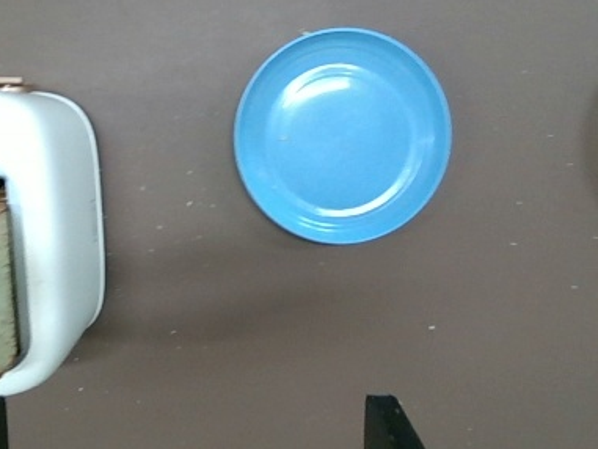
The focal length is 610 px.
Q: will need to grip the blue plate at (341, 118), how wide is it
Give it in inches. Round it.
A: 8 in
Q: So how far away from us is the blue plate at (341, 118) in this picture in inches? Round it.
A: 23 in
